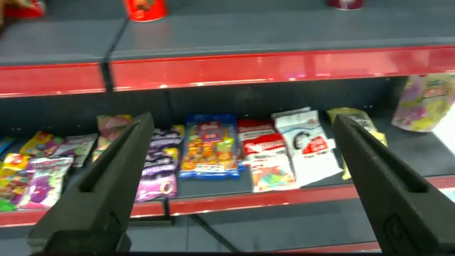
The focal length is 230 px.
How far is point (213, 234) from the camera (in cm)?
92.3
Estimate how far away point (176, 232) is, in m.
0.932
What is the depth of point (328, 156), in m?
0.668
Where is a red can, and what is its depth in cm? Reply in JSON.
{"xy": [143, 15], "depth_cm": 39.2}
